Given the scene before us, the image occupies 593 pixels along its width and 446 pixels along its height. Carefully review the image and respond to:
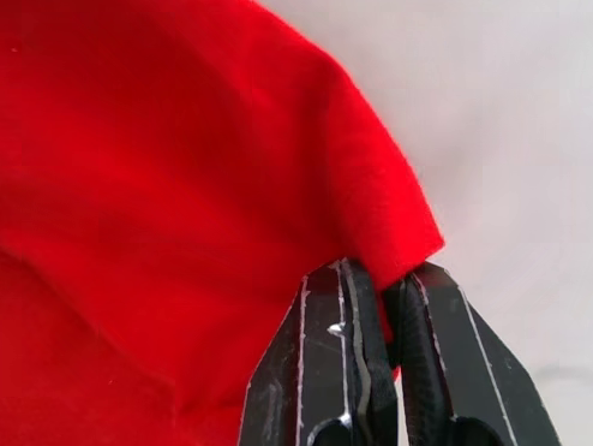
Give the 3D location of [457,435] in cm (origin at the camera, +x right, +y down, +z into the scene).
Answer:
(2.0, 2.7, 5.8)

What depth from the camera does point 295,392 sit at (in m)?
0.061

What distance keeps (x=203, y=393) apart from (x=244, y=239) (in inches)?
1.37

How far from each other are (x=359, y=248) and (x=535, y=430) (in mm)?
39

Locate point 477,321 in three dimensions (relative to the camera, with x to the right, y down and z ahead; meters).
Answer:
(0.027, 0.015, 0.068)

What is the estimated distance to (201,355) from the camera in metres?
0.104

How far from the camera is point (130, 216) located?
0.105m

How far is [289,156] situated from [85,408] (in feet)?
0.252

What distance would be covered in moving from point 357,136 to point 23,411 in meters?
0.101

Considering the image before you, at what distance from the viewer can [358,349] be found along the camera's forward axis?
0.067 metres

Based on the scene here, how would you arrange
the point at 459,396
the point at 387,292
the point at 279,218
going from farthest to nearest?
the point at 279,218, the point at 387,292, the point at 459,396

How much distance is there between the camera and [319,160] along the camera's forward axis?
0.092m

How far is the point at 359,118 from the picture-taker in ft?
0.293

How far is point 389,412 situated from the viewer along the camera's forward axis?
6.3cm

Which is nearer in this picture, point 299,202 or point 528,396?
point 528,396

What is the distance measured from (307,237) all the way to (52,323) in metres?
0.064

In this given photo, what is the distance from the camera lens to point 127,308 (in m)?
0.107

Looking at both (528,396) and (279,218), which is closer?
(528,396)

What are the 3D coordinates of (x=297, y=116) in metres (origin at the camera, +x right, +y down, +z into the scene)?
(0.000, -0.021, 0.093)

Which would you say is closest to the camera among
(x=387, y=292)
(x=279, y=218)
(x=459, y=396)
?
(x=459, y=396)

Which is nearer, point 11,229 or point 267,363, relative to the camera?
point 267,363

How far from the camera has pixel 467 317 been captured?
69 mm

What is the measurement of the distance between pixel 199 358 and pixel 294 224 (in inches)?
1.43
